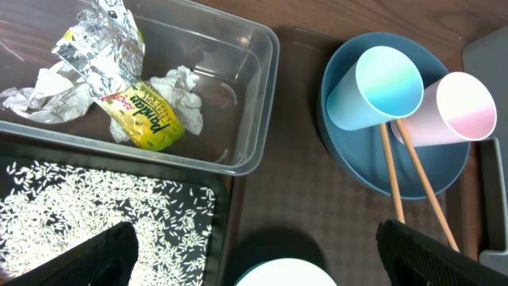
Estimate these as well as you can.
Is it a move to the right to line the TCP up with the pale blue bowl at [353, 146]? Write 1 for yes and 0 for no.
1
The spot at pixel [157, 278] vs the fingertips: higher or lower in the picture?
The spot at pixel [157, 278] is lower in the picture.
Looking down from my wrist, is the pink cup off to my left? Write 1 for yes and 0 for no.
0
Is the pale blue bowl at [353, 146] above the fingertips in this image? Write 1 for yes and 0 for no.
1.
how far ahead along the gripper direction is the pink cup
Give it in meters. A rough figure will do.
0.20 meters more.
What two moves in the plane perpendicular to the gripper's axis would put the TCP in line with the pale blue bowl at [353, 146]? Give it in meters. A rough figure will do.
You'd move 0.12 meters to the right and 0.07 meters down.
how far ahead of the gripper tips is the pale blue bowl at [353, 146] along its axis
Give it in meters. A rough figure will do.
0.22 meters from the fingertips.
